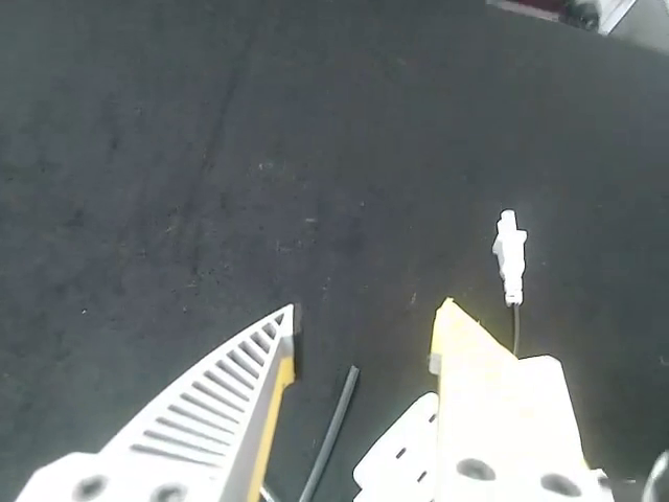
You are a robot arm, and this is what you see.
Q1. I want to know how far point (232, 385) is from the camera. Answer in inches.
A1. 3.8

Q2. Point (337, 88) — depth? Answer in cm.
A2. 32.5

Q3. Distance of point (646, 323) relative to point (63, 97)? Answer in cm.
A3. 36.7

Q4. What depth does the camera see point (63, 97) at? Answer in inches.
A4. 11.2

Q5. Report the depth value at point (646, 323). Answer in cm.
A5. 27.6

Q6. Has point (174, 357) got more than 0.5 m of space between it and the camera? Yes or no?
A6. No

